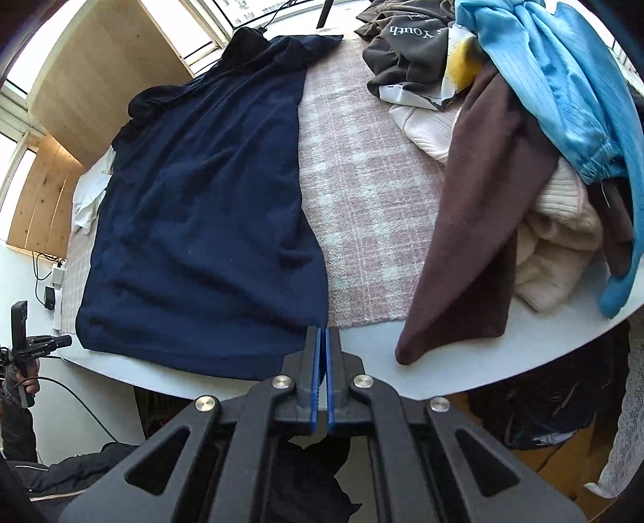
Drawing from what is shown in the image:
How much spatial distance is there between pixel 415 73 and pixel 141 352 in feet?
1.33

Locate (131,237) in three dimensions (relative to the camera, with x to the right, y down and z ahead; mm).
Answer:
(-259, -40, 261)

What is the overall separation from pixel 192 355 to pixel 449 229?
0.23 m

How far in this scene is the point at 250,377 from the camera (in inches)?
7.15

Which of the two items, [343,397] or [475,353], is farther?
[475,353]

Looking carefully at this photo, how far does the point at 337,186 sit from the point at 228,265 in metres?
0.12

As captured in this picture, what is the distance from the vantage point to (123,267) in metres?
0.25

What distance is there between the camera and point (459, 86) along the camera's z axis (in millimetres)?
142

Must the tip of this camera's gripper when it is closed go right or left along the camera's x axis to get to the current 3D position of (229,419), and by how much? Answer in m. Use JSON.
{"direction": "left", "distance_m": 0.030}

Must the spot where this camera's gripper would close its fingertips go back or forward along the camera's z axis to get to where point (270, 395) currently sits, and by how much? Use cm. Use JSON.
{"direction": "back", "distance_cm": 6.1}

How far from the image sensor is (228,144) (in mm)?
252

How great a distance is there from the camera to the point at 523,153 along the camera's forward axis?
10.2cm

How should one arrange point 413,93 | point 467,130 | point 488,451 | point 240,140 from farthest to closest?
1. point 240,140
2. point 413,93
3. point 467,130
4. point 488,451

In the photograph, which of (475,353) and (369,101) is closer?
(475,353)

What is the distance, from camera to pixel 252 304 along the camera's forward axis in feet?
0.65

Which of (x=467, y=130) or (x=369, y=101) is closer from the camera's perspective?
(x=467, y=130)

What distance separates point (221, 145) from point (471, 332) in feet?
1.02

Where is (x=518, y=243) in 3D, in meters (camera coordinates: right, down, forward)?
(0.125, -0.015, 0.124)

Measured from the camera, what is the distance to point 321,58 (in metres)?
0.27

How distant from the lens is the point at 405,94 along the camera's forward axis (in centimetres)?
17.0

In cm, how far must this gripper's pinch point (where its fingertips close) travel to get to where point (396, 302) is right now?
7.0

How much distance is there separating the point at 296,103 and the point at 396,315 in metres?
0.25

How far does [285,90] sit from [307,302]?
0.27 meters

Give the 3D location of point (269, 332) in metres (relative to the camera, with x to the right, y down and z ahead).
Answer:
(-0.044, 0.052, 0.195)

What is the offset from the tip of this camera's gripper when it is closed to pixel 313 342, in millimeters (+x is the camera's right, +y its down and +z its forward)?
(-5, -5, -26)

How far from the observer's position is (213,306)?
21.2cm

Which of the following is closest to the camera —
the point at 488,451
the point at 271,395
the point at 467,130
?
the point at 488,451
